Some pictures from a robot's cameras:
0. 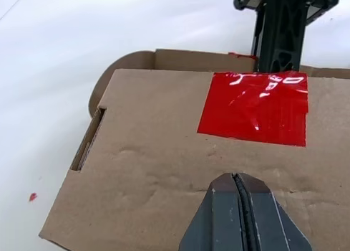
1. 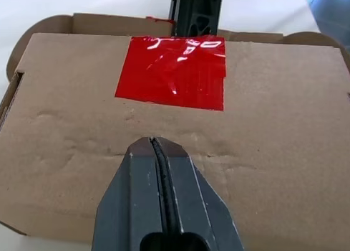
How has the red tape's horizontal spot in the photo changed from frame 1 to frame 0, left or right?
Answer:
right
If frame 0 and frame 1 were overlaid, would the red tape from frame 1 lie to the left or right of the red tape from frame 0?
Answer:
left
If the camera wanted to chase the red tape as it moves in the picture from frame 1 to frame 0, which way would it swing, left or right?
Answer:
right
